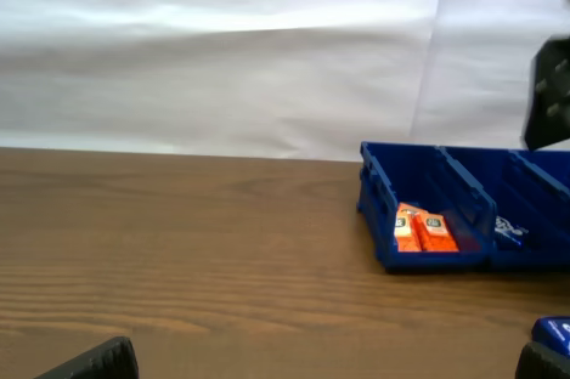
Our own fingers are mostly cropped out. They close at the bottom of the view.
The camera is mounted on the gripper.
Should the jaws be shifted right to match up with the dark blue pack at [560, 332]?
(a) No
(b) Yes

b

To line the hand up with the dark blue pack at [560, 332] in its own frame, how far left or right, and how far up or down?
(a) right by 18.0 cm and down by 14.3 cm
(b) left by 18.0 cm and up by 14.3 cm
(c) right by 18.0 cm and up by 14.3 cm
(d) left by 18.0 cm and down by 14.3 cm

a

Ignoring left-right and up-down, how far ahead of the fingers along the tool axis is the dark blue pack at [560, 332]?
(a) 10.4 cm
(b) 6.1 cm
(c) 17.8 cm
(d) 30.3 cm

c

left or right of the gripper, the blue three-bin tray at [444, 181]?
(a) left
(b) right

b

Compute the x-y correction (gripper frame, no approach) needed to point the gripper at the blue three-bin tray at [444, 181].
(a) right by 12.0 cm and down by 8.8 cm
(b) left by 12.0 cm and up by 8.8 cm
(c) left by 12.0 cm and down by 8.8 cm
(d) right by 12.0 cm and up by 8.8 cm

a

